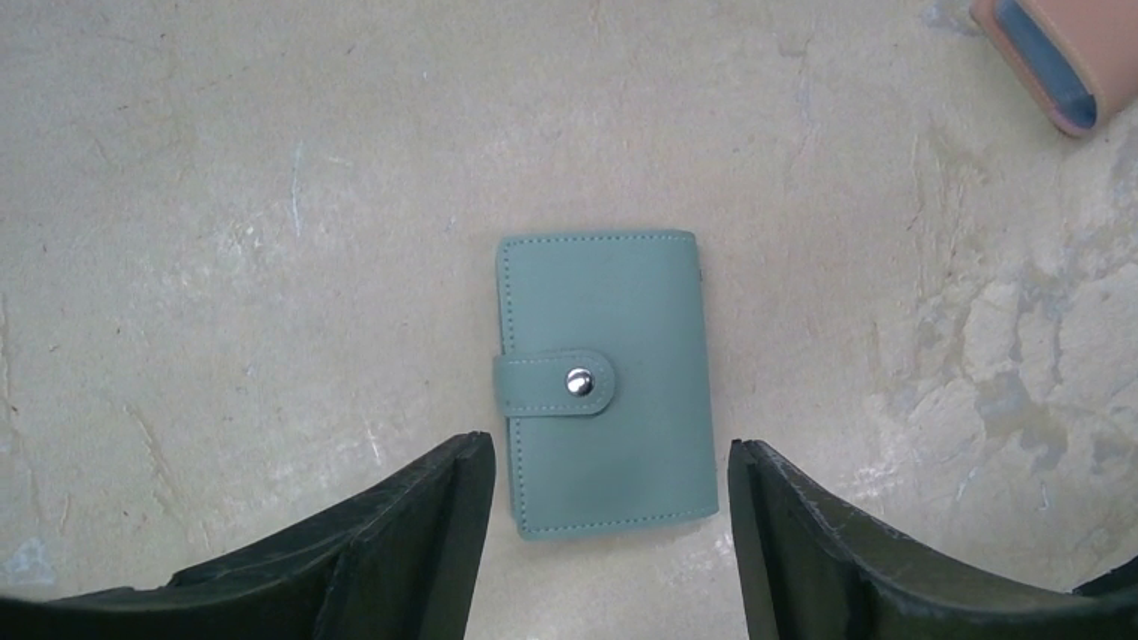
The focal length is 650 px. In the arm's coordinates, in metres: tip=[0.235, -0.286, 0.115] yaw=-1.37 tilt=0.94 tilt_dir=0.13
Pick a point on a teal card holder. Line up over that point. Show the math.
Teal card holder: pixel (600, 367)
Going straight down, the gripper lands at: (597, 436)
Gap right in the picture ≈ 0.001 m
Gap up in the picture ≈ 0.024 m
Picture right, in the arm's axes = (cos(yaw), sin(yaw)) = (cos(-1.37), sin(-1.37)) = (0.199, -0.980)
Picture up, in the arm's axes = (-sin(yaw), cos(yaw)) = (0.980, 0.199)
Move = gap right * picture right + gap up * picture up = 0.001 * (0.199, -0.980) + 0.024 * (0.980, 0.199) = (0.024, 0.004) m
Target = tip + move = (0.235, -0.286) + (0.024, 0.004) = (0.259, -0.282) m
Distance to move = sqrt(0.024^2 + 0.004^2) = 0.024 m
Lined up before the move (within 0.02 m)? 0.024 >= 0.02, so no
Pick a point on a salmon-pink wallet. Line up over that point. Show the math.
Salmon-pink wallet: pixel (1089, 38)
Going straight down, the gripper lands at: (597, 436)
Gap right in the picture ≈ 0.192 m
Gap up in the picture ≈ 0.156 m
Picture right, in the arm's axes = (cos(yaw), sin(yaw)) = (cos(-1.37), sin(-1.37)) = (0.199, -0.980)
Picture up, in the arm's axes = (-sin(yaw), cos(yaw)) = (0.980, 0.199)
Move = gap right * picture right + gap up * picture up = 0.192 * (0.199, -0.980) + 0.156 * (0.980, 0.199) = (0.191, -0.157) m
Target = tip + move = (0.235, -0.286) + (0.191, -0.157) = (0.426, -0.443) m
Distance to move = sqrt(0.191^2 + (-0.157)^2) = 0.247 m
Lined up before the move (within 0.02 m)? 0.247 >= 0.02, so no
